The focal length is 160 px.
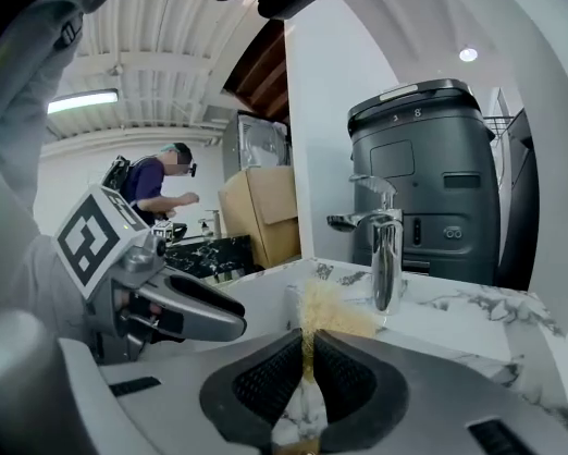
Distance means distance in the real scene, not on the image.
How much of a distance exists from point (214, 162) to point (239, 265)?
3.286m

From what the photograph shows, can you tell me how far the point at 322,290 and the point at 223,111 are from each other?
3.302 m

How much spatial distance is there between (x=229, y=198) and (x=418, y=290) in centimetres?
97.8

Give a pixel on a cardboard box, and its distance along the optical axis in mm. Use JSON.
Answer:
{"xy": [268, 212], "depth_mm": 747}

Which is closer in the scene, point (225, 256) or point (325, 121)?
point (225, 256)

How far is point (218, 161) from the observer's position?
134.21 inches

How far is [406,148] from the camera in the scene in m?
0.448

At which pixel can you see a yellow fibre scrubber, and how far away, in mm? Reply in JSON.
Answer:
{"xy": [328, 311], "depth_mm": 103}

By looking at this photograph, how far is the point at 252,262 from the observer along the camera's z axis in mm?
814

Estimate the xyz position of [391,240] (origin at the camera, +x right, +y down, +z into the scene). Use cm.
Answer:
(13.6, 1.3, 18.2)

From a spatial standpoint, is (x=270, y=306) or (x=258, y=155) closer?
(x=270, y=306)

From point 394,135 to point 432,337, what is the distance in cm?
62.7

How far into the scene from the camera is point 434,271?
388mm

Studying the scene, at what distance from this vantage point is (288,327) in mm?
346

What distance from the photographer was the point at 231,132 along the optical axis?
1.700 metres

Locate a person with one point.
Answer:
(157, 185)

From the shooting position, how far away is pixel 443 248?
37.0 centimetres

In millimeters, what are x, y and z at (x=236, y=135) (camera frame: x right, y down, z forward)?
(-492, -931, 1581)

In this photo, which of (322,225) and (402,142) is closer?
(402,142)

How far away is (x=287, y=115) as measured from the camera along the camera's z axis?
2302mm
